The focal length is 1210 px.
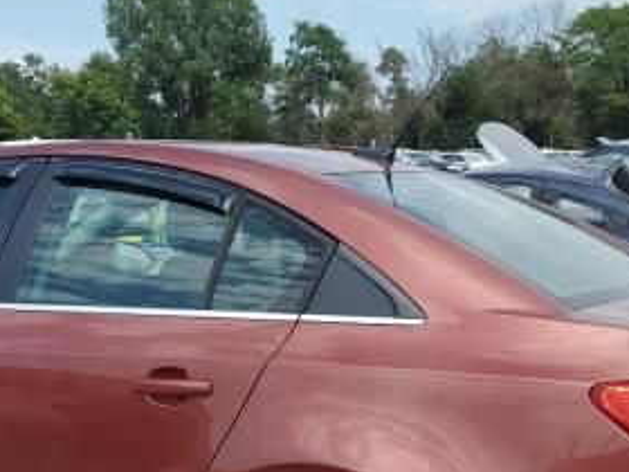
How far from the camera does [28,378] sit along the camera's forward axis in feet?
10.3

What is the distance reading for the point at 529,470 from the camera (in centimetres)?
253

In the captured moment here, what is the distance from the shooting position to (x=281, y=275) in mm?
2996

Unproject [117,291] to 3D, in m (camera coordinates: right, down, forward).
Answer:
(-0.52, 0.15, 3.19)

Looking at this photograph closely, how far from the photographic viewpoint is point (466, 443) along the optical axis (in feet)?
8.49

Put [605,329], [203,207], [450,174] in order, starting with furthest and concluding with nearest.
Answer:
1. [450,174]
2. [203,207]
3. [605,329]

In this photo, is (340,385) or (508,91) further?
(508,91)

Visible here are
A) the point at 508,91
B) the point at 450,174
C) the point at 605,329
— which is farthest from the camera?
the point at 508,91

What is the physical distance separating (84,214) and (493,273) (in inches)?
47.0

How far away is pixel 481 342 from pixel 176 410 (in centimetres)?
77

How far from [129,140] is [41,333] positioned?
65 cm

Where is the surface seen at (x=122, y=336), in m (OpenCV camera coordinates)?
(-0.49, 0.26, 3.07)

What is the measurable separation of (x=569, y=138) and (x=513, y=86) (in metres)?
5.67

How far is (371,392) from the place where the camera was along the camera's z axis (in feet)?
8.87

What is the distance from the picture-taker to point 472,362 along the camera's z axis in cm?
265

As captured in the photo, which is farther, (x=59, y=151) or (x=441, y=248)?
(x=59, y=151)

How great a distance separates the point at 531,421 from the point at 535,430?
21 mm

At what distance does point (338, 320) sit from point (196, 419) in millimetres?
419

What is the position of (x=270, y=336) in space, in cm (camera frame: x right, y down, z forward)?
(-11, 24, 289)

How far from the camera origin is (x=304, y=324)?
9.44 ft

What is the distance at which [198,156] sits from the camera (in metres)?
3.31

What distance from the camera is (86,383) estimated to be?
3049 mm

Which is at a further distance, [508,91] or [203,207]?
[508,91]
